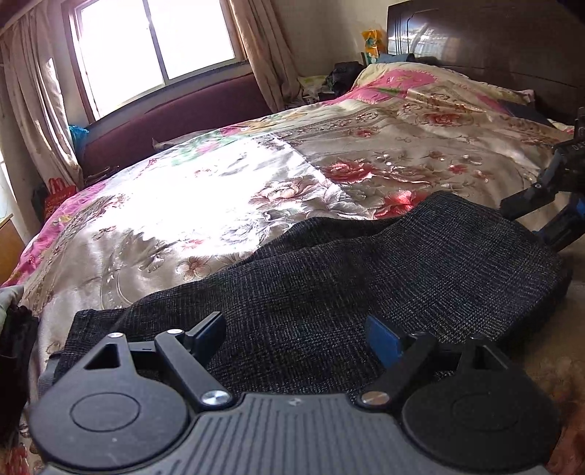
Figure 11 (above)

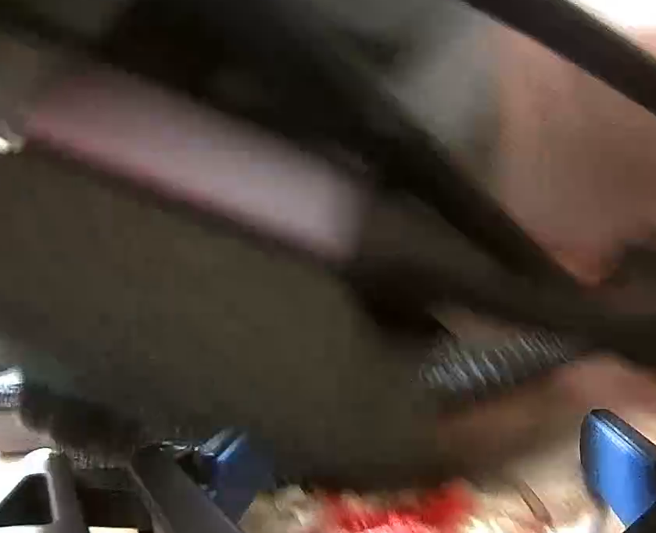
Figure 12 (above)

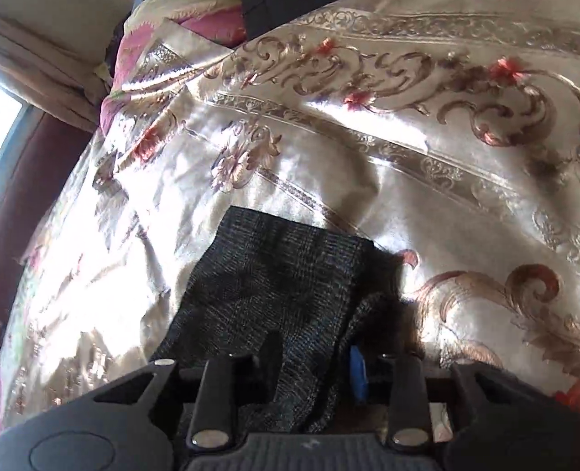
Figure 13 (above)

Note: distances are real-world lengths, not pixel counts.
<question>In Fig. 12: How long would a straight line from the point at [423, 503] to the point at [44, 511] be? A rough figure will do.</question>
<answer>9 cm</answer>
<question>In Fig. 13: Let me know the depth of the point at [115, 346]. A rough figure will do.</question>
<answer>32 cm</answer>
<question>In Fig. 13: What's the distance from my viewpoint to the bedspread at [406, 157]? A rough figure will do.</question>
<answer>18 cm</answer>
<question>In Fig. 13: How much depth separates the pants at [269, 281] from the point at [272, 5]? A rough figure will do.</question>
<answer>21 cm</answer>
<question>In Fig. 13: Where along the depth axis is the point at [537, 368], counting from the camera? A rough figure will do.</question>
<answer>8 cm</answer>
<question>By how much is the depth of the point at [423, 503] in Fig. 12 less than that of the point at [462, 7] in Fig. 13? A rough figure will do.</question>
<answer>5 cm</answer>
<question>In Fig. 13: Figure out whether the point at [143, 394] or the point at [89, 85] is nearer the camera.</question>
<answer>The point at [143, 394]</answer>
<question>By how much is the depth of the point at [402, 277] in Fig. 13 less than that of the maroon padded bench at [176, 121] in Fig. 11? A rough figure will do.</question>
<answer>166 cm</answer>
